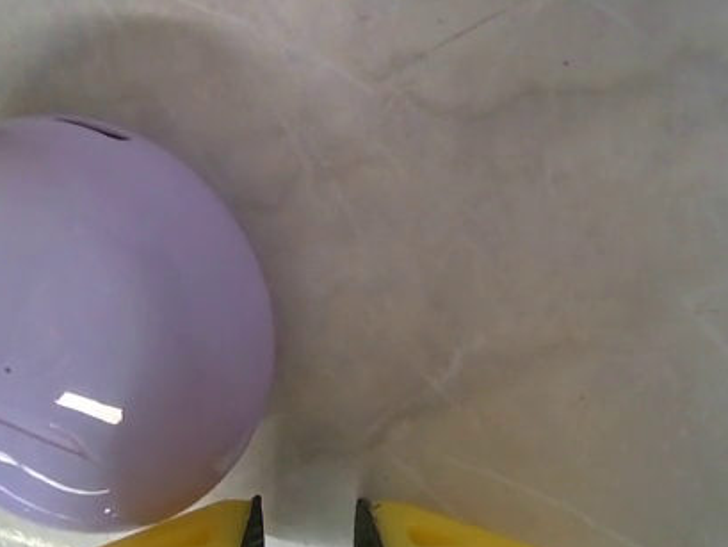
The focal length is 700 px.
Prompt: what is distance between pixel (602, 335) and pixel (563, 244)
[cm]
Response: 1.1 cm

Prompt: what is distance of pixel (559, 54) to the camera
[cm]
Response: 7.0 cm

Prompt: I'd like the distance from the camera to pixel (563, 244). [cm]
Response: 7.6 cm

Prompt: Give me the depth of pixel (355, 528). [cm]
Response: 9.2 cm

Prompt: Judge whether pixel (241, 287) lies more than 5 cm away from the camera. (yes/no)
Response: Yes

